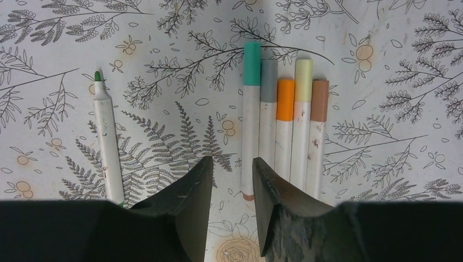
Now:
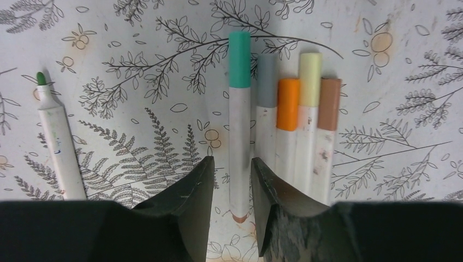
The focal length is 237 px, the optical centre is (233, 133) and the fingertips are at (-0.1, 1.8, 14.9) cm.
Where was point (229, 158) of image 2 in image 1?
[241, 144]
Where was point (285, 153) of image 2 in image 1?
[283, 140]
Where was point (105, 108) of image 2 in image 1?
[143, 101]
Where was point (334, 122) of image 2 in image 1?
[324, 115]
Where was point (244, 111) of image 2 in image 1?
[255, 105]
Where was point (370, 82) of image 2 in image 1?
[357, 83]
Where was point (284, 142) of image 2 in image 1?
[282, 130]
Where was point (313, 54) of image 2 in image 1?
[306, 60]
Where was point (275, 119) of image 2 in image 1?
[275, 112]
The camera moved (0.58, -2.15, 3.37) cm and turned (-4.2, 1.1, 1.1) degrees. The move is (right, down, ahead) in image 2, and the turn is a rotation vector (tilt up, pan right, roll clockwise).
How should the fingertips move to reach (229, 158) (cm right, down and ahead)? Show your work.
In image 1: (241, 144)
Lens distortion: small
With the camera's turn undone = (241, 144) rotated by (4.2, -1.1, -1.1) degrees = (236, 127)
Disparity in y = 127 - 158 = -31 px
Pixels from centre = 127 - 133 = -6 px
Depth = (focal length * move down - pixels from centre * move ahead) / disparity = (237 * (-2.15) - (-6) * 3.37) / (-31) = (-509.55 - (-20.22)) / (-31) = -489.33 / (-31) = 15.8 cm
Right of the camera = (x - centre x) * depth / focal length = (229 - 233) * 15.8 / 237 = -0.3 cm
Down from the camera = (y - centre y) * depth / focal length = (158 - 133) * 15.8 / 237 = 1.7 cm
From the fingertips = (right, down, depth) - fingertips = (-0.3, 1.7, 15.8) - (-0.1, 1.8, 14.9) = (-0.2, -0.1, 0.9) cm
Would closing now pinch that exact spot? maybe
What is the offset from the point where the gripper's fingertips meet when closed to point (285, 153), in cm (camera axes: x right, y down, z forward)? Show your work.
In image 1: (283, 140)
Lens distortion: small
With the camera's turn undone = (283, 140) rotated by (4.2, -1.1, -1.1) degrees = (278, 122)
Disparity in y = 122 - 153 = -31 px
Pixels from centre = 122 - 133 = -11 px
Depth = (focal length * move down - pixels from centre * move ahead) / disparity = (237 * (-2.15) - (-11) * 3.37) / (-31) = (-509.55 - (-37.07)) / (-31) = -472.48 / (-31) = 15.2 cm
Right of the camera = (x - centre x) * depth / focal length = (285 - 233) * 15.2 / 237 = 3.3 cm
Down from the camera = (y - centre y) * depth / focal length = (153 - 133) * 15.2 / 237 = 1.3 cm
From the fingertips = (right, down, depth) - fingertips = (3.3, 1.3, 15.2) - (-0.1, 1.8, 14.9) = (3.4, -0.5, 0.3) cm
Would closing now pinch that exact spot? maybe
